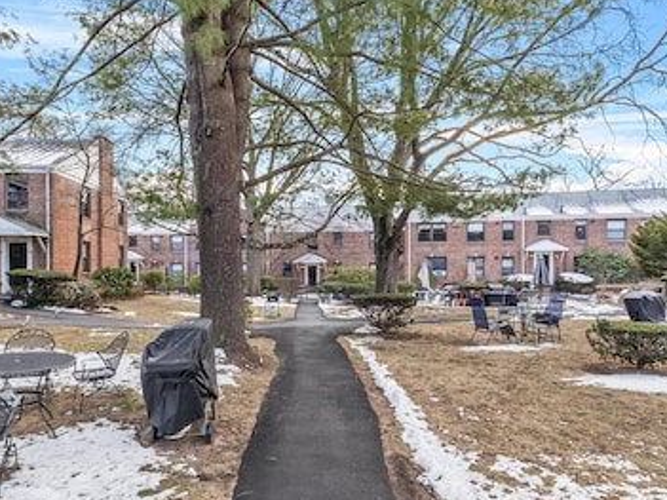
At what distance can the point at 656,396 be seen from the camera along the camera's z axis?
25.5 ft

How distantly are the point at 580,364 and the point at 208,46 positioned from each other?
29.7 ft

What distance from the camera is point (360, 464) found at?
5.12 meters

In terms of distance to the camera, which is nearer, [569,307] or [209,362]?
[209,362]

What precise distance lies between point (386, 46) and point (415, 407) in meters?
5.04

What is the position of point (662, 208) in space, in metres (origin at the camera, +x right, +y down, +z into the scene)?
(21.81, -2.66, 35.58)

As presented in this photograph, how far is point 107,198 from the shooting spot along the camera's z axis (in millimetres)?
29296

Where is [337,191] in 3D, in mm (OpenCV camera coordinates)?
(104, -2052, 18677)

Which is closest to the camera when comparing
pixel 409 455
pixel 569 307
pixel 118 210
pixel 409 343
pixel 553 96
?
pixel 409 455

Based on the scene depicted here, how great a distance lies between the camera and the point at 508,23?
27.9 feet

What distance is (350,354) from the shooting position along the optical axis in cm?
1155

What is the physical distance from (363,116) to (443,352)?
236 inches

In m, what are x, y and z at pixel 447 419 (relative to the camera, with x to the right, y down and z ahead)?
(1.44, 2.17, 6.56)

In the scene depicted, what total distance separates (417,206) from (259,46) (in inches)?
225

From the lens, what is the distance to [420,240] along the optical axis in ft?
144

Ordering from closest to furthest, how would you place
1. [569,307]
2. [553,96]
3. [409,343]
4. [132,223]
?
[553,96] → [409,343] → [569,307] → [132,223]

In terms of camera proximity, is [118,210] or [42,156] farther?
[118,210]

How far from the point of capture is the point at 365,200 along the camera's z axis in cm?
1425

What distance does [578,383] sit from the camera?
8622 mm

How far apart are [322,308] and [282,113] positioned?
463 inches

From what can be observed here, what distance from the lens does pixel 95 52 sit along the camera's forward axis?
11273mm

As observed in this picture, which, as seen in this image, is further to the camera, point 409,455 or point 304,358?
point 304,358

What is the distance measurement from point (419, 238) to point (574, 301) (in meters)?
18.0
